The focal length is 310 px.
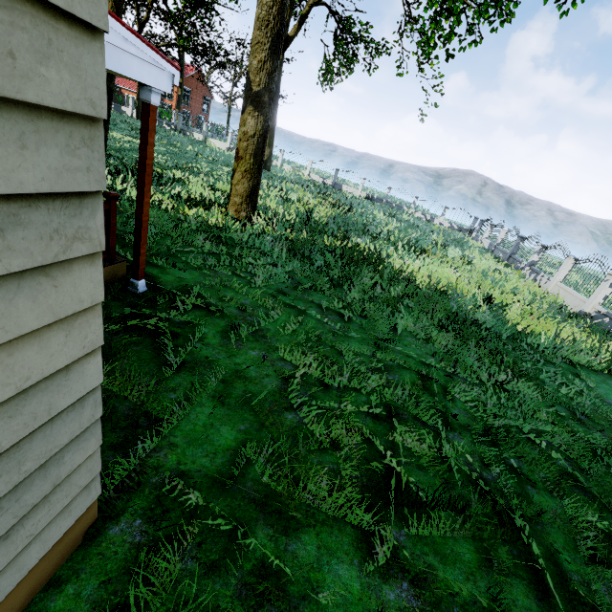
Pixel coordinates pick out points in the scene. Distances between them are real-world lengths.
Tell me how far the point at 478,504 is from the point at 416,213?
33547 millimetres

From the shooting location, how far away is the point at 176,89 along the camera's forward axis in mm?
47250

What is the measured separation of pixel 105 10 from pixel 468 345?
24.9 ft

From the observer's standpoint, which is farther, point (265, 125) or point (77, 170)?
point (265, 125)

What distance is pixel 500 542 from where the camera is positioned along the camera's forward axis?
3.05 metres

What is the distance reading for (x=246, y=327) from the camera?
15.8 ft

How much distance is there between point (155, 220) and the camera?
802 centimetres

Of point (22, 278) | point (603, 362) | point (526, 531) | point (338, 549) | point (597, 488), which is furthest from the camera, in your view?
point (603, 362)

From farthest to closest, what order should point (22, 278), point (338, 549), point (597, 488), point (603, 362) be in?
point (603, 362)
point (597, 488)
point (338, 549)
point (22, 278)

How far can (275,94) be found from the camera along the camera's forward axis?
963 inches

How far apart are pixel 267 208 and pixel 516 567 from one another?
1228 cm

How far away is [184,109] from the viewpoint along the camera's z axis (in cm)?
5022

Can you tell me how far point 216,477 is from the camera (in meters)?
2.77

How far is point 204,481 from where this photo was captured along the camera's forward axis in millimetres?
2705

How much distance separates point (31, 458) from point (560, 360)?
10057 mm

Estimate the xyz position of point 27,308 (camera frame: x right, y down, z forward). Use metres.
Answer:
(-0.99, 0.01, 1.08)

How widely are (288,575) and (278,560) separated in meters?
0.19

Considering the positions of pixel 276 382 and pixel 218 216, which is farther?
pixel 218 216

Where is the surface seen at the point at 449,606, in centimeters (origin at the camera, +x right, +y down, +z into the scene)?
(115, 239, 244)

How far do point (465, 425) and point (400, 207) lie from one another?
106ft

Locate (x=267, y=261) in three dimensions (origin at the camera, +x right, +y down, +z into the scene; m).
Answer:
(-1.00, -1.14, 7.87)

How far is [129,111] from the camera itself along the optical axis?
3653 cm
